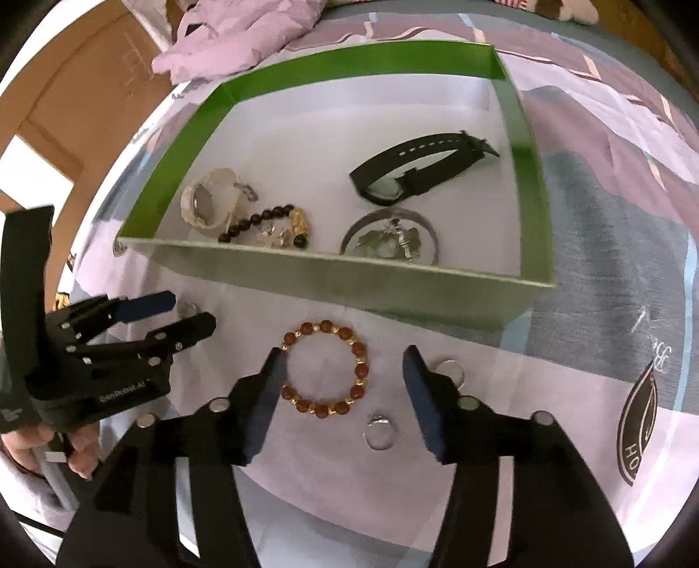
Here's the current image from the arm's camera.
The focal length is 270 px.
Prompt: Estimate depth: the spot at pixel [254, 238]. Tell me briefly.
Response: Roughly 8 in.

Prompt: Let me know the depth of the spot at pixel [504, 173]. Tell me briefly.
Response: It's 6 in away.

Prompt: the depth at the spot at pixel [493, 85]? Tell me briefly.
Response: Depth: 6 in.

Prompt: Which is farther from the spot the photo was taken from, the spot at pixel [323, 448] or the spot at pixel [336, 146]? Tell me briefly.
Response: The spot at pixel [336, 146] is deeper.

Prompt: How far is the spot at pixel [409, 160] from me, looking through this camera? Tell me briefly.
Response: It's roughly 6 in from the lens.

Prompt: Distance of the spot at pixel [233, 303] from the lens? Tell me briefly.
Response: 7 in.

